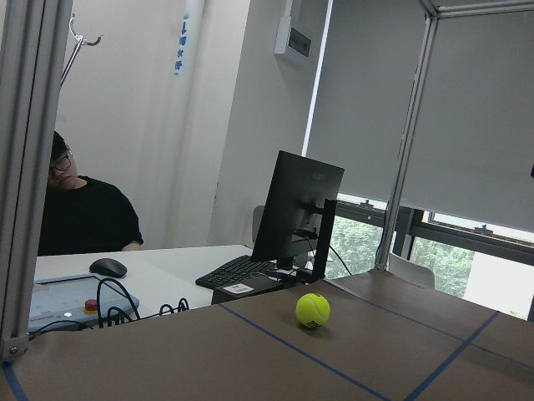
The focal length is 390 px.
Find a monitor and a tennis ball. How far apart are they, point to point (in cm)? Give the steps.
Monitor: at (299, 210), depth ≈ 121.6 cm
Tennis ball: at (312, 311), depth ≈ 75.5 cm
Difference across the image ≈ 18.5 cm
Depth difference = 121.6 − 75.5 = 46.1 cm
Distance = √(difference across the image² + depth difference²) = √(18.5² + 46.1²) = 49.7 cm
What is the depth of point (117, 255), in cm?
134.5
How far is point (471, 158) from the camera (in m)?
2.451
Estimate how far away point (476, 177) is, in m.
2.433
